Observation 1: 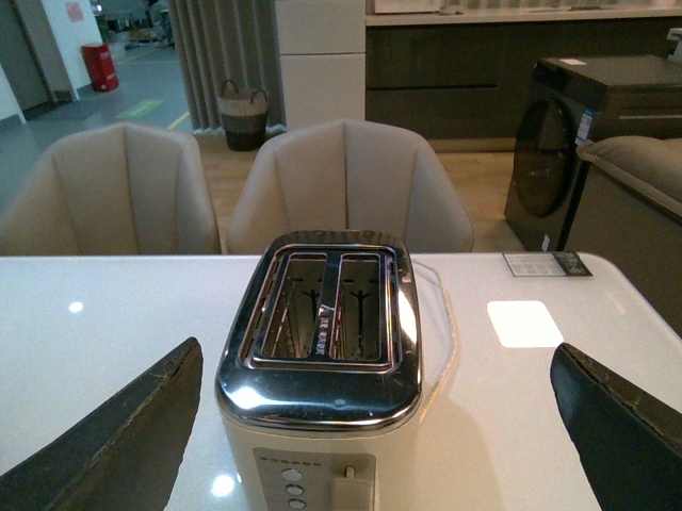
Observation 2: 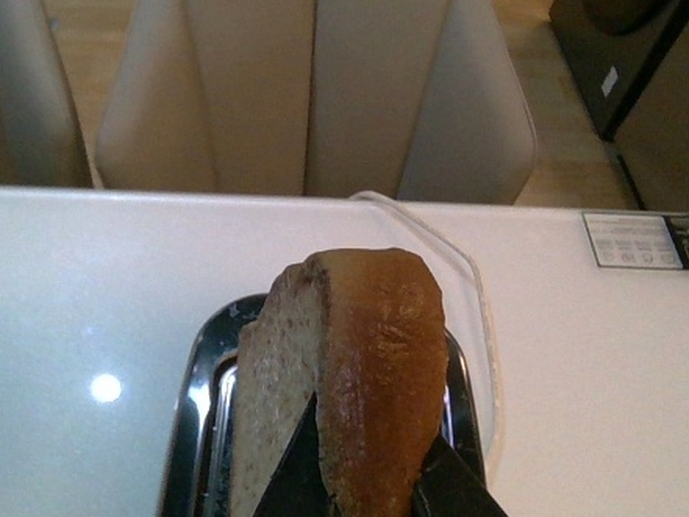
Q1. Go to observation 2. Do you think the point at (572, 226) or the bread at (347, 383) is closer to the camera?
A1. The bread at (347, 383).

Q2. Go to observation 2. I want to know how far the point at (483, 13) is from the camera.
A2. 70.0 centimetres.

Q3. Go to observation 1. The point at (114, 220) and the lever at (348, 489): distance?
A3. 90.2 centimetres.

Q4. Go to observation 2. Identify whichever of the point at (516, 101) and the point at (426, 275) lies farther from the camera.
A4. The point at (516, 101).

